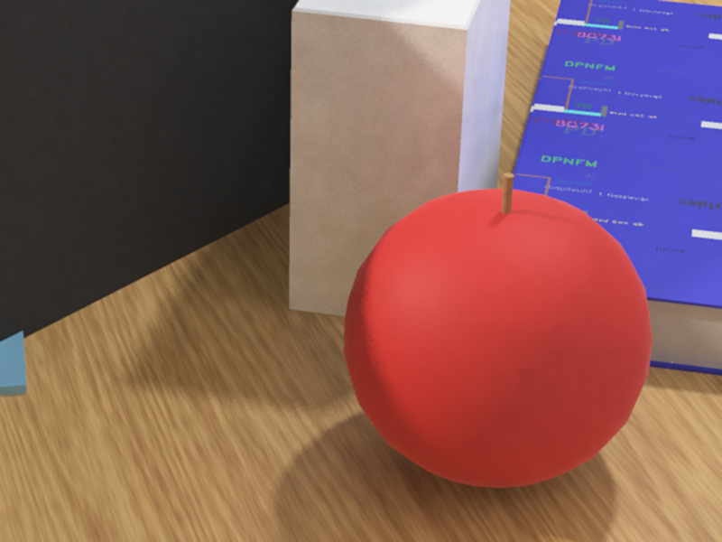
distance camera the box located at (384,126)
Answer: It's about 0.531 m away.
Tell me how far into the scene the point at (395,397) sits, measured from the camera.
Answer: Roughly 0.464 m.
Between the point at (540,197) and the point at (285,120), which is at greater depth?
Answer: The point at (285,120).
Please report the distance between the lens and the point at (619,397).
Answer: I'd say 0.466 m.
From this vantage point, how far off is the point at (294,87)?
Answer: Its depth is about 0.531 m.
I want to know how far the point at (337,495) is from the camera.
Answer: 0.489 m from the camera.
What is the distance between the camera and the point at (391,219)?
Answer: That's 0.545 m.
